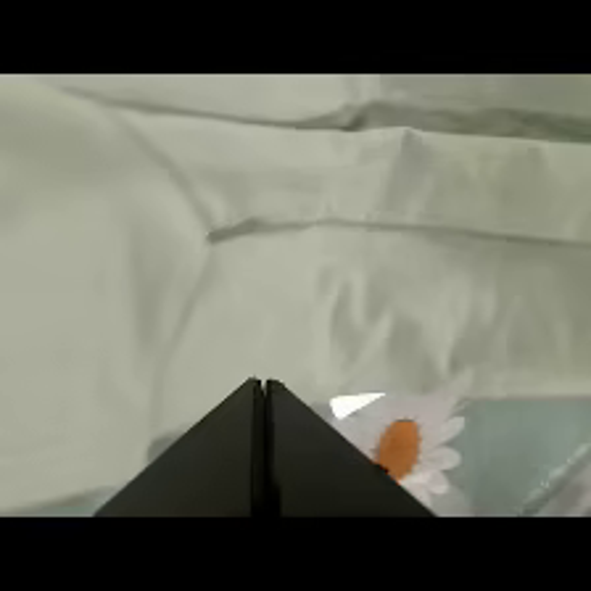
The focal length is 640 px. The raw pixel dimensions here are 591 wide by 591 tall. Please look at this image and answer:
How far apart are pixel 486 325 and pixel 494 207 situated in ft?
0.241

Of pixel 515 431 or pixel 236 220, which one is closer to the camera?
pixel 236 220

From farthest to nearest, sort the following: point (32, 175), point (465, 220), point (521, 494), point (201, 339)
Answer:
1. point (521, 494)
2. point (465, 220)
3. point (201, 339)
4. point (32, 175)

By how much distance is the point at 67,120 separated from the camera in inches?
8.89

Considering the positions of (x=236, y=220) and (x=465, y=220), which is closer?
(x=236, y=220)

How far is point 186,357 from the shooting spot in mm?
267

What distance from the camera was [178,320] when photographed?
263 millimetres

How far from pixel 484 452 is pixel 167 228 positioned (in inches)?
10.77

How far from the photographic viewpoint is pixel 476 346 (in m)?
0.393

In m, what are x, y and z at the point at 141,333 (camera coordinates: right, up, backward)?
(-0.053, -0.011, -0.253)

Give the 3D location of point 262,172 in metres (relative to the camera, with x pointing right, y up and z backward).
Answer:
(-0.006, 0.059, -0.279)

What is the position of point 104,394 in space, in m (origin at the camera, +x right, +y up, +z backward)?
(-0.066, -0.035, -0.247)

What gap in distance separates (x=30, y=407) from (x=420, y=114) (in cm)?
23.9

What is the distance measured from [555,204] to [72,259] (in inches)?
12.84

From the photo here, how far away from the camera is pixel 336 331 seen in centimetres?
31.9

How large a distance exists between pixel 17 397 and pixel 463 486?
0.955ft

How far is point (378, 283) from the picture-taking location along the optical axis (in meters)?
0.333

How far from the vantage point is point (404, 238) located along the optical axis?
13.39 inches

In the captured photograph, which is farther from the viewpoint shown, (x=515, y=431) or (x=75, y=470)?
(x=515, y=431)

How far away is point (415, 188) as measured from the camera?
34.0cm

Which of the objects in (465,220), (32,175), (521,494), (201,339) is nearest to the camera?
(32,175)

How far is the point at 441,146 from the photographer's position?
1.138 ft

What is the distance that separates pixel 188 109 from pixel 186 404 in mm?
122
